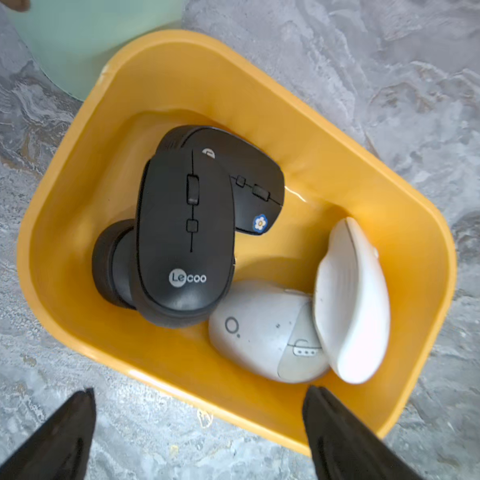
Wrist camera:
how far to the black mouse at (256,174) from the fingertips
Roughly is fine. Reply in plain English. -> About 0.14 metres straight-line.
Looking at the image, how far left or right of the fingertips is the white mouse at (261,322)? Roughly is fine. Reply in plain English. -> For the white mouse at (261,322): 0.04 metres right.
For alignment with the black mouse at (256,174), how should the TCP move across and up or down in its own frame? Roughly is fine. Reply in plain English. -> The gripper should go 0.04 metres right and 0.05 metres up.
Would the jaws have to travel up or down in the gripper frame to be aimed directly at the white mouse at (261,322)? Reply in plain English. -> It's down in the gripper's frame.
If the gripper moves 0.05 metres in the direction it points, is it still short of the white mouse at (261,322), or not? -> Yep.
